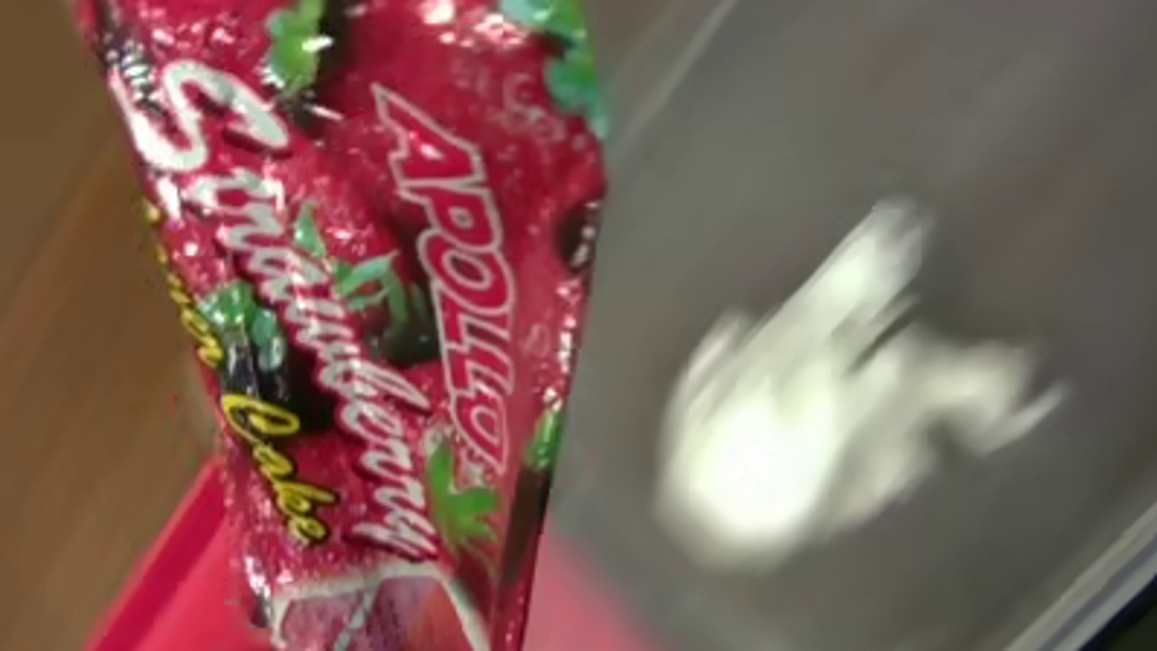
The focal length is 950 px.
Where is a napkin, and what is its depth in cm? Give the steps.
Position in the image: (832, 396)
Edge pixels: (664, 528), (932, 332)
Apparent size = sqrt((932 - 664)^2 + (528 - 332)^2) = 332 px
True size ≈ 8.7 cm
Distance = focal length * true size / apparent size = 950 * 8.7 / 332 = 24.9 cm
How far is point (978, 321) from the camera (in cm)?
23.1
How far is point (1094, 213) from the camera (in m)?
0.220
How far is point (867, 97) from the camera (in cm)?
25.5
